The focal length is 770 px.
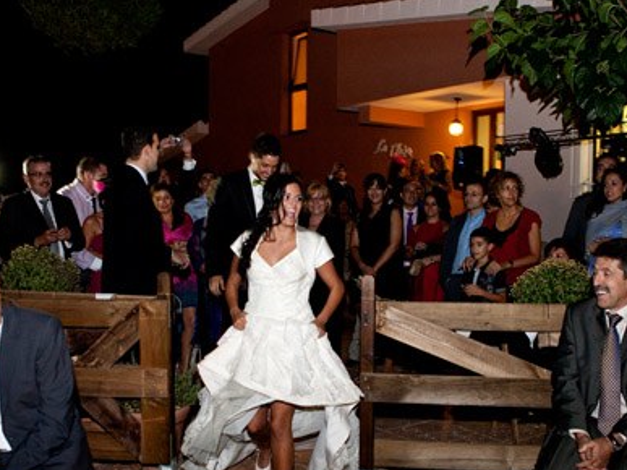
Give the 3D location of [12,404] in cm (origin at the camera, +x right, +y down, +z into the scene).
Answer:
(-150, 85, 393)

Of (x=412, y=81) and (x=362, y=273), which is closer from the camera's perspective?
(x=362, y=273)

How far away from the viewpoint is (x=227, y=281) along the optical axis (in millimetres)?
5813

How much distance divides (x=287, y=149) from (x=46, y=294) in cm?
1280

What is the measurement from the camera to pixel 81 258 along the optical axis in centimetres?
777

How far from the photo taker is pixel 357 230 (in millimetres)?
9205

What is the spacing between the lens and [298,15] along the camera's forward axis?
57.1 feet

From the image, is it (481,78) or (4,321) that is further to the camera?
(481,78)

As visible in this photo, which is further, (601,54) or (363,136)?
(363,136)

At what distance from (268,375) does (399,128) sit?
12.2 metres

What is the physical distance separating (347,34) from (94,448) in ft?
37.4

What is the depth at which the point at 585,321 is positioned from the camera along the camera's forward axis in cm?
434

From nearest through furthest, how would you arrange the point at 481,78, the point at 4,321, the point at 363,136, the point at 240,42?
the point at 4,321 → the point at 481,78 → the point at 363,136 → the point at 240,42

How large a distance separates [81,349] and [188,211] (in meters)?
3.70

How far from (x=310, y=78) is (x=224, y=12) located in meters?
3.86

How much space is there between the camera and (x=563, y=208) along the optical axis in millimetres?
11105

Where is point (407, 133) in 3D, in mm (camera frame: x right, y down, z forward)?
(2046, -2200, 16563)

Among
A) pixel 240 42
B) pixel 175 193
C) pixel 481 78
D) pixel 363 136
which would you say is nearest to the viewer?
pixel 175 193

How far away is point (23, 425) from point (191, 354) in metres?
4.45

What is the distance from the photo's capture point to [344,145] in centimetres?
1651

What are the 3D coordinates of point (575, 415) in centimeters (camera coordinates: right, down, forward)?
(147, 102, 421)

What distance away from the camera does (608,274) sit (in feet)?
13.9

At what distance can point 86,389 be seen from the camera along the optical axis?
5494 millimetres
